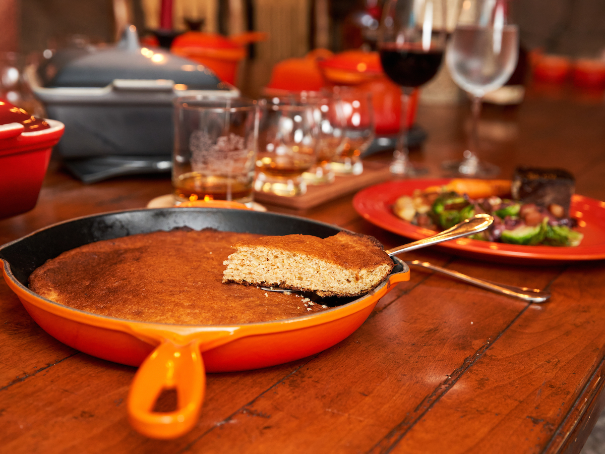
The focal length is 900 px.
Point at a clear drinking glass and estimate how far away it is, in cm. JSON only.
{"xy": [215, 148], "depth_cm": 89.7}
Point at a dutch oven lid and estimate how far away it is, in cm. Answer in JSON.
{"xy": [123, 67], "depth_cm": 102.3}
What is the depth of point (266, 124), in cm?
97.1
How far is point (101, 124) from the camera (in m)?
1.009
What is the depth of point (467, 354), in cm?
69.6
